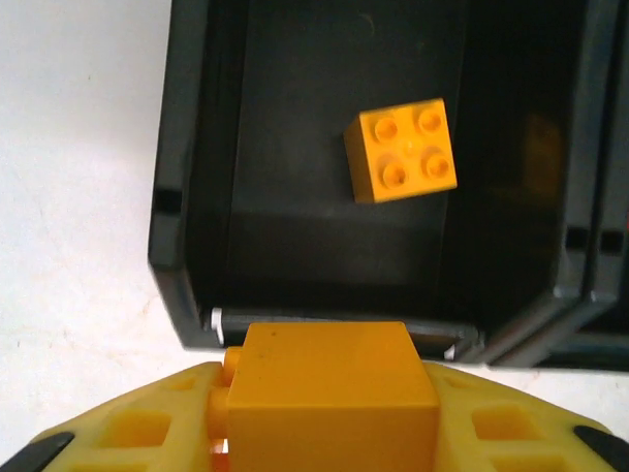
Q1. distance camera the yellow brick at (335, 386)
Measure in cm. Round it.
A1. 7 centimeters.

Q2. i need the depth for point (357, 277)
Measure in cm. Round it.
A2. 19 centimeters.

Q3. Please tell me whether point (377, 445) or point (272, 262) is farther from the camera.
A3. Point (272, 262).

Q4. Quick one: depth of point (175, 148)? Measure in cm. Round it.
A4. 10 centimeters.

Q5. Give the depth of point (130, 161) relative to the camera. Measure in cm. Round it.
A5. 18 centimeters.

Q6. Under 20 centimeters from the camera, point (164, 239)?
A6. Yes.

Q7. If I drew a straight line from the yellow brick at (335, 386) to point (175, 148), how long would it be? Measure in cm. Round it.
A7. 7 centimeters.

